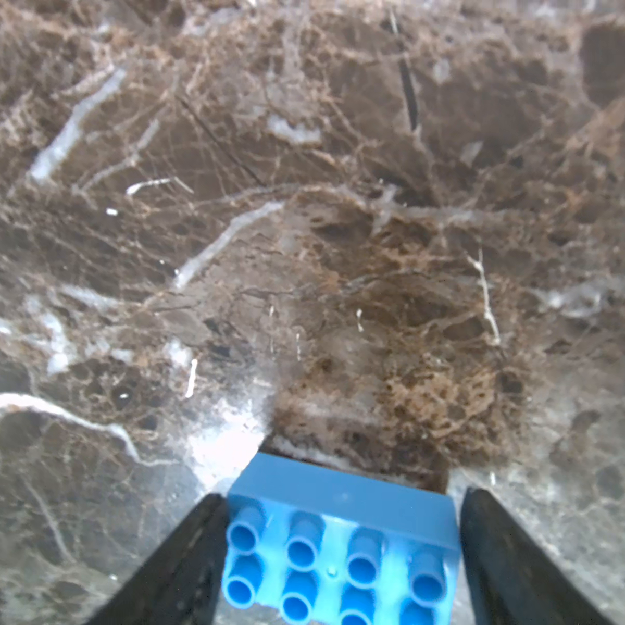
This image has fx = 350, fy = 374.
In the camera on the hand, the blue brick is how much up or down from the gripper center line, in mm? down 5 mm
